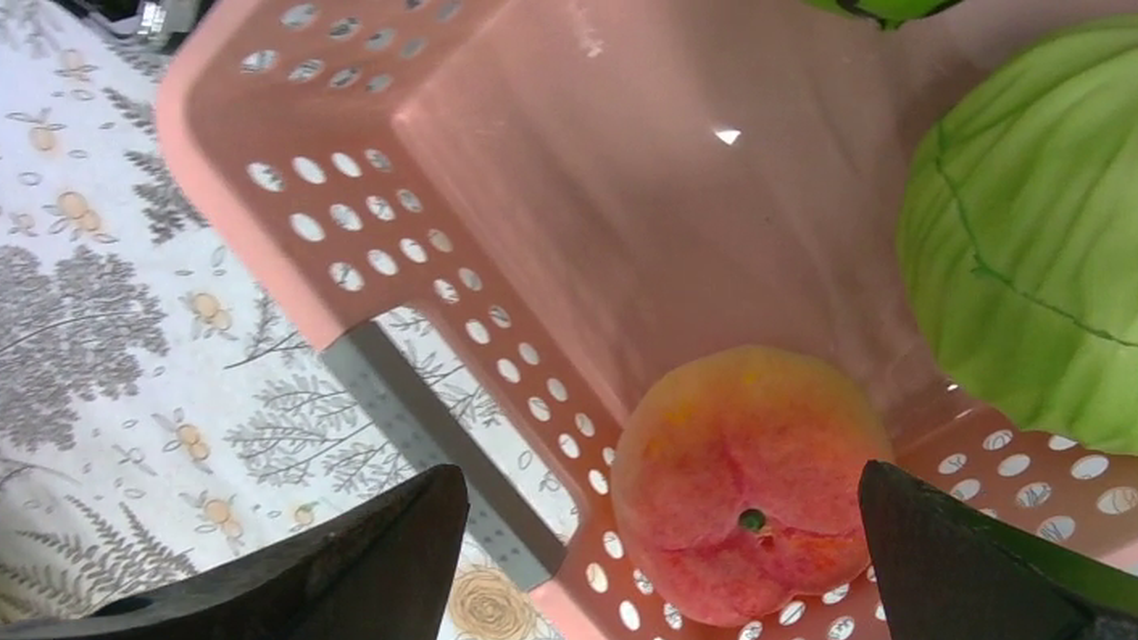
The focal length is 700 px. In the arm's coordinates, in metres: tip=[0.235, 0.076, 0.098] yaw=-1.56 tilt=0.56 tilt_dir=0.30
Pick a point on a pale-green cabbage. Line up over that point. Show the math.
Pale-green cabbage: at (1122, 226)
Spot straight below the gripper: (682, 430)
Gap right in the image ≈ 0.083 m
Gap up in the image ≈ 0.053 m
Image right, in the arm's axes = (cos(yaw), sin(yaw)) = (cos(-1.56), sin(-1.56)) = (0.011, -1.000)
Image up, in the arm's axes = (-sin(yaw), cos(yaw)) = (1.000, 0.011)
Move = gap right × image right + gap up × image up = 0.083 × (0.011, -1.000) + 0.053 × (1.000, 0.011) = (0.054, -0.082) m
Target = tip + move = (0.235, 0.076) + (0.054, -0.082) = (0.289, -0.006) m
Length of the move = √(0.054² + (-0.082)²) = 0.098 m
Lined up before moving (within 0.02 m)? 0.098 ≥ 0.02, so no
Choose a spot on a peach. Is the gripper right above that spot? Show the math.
Peach: at (751, 436)
Spot straight below the gripper: (682, 430)
Gap right in the image ≈ 0.018 m
Gap up in the image ≈ 0.000 m
Image right, in the arm's axes = (cos(yaw), sin(yaw)) = (cos(-1.56), sin(-1.56)) = (0.011, -1.000)
Image up, in the arm's axes = (-sin(yaw), cos(yaw)) = (1.000, 0.011)
Move = gap right × image right + gap up × image up = 0.018 × (0.011, -1.000) + 0.000 × (1.000, 0.011) = (0.000, -0.018) m
Target = tip + move = (0.235, 0.076) + (0.000, -0.018) = (0.235, 0.058) m
Length of the move = √(0.000² + (-0.018)²) = 0.018 m
Lined up (within 0.02 m)? 0.018 < 0.02, so yes
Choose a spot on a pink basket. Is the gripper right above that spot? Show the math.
Pink basket: at (614, 165)
Spot straight below the gripper: (682, 430)
Gap right in the image ≈ -0.031 m
Gap up in the image ≈ 0.061 m
Image right, in the arm's axes = (cos(yaw), sin(yaw)) = (cos(-1.56), sin(-1.56)) = (0.011, -1.000)
Image up, in the arm's axes = (-sin(yaw), cos(yaw)) = (1.000, 0.011)
Move = gap right × image right + gap up × image up = -0.031 × (0.011, -1.000) + 0.061 × (1.000, 0.011) = (0.061, 0.032) m
Target = tip + move = (0.235, 0.076) + (0.061, 0.032) = (0.296, 0.108) m
Length of the move = √(0.061² + 0.032²) = 0.069 m
Lined up (within 0.02 m)? 0.069 ≥ 0.02, so no
